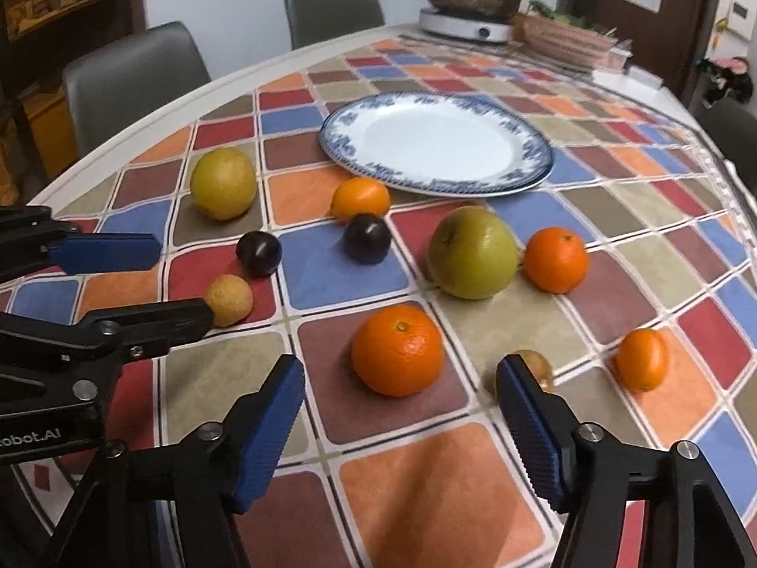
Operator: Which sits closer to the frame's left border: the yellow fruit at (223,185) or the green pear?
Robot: The yellow fruit.
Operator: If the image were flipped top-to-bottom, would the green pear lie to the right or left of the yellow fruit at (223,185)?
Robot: Right.
